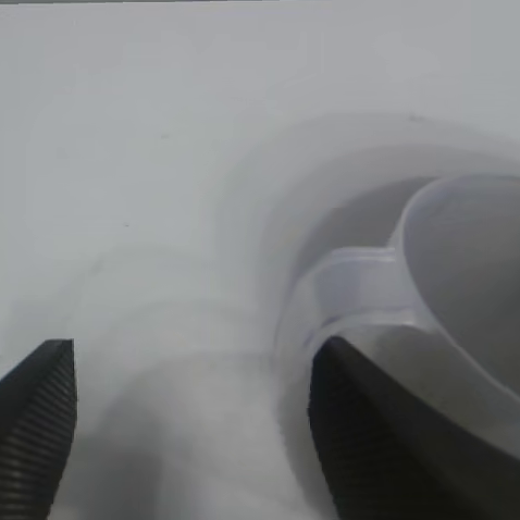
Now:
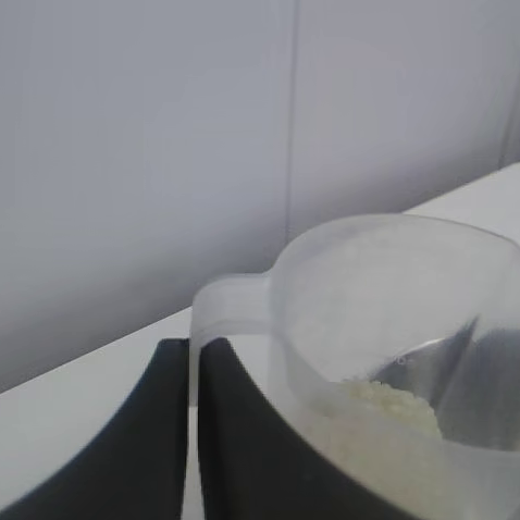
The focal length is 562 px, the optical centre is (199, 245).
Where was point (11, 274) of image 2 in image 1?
out of view
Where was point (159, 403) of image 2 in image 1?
on the gripper
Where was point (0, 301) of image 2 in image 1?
out of view
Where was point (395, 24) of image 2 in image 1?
out of view
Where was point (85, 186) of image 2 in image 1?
out of view
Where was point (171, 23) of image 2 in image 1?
out of view
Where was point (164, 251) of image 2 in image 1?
out of view
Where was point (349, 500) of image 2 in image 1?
on the gripper
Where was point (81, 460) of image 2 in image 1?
on the gripper
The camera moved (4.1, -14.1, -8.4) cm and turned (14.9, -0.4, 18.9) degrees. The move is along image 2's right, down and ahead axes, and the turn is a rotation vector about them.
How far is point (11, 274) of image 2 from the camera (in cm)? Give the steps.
Same point in image 1: out of view, so can't triangulate
Estimated depth ≈ 48.1 cm
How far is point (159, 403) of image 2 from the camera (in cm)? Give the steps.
Same point in image 1: it moves with the camera, so can't triangulate
Estimated depth ≈ 9.0 cm
